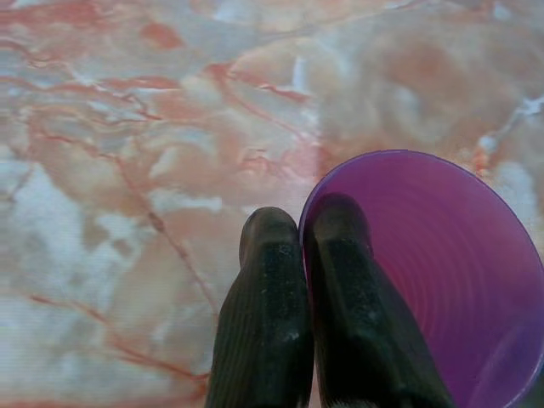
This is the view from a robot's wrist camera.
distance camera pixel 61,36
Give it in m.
That's 0.21 metres.

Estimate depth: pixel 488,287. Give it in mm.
113 millimetres.

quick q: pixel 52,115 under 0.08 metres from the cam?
no

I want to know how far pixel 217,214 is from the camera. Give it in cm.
Maybe 19 centimetres.

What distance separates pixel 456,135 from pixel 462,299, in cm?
approx 15 centimetres

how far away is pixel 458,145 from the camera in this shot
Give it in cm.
Its depth is about 23 centimetres.

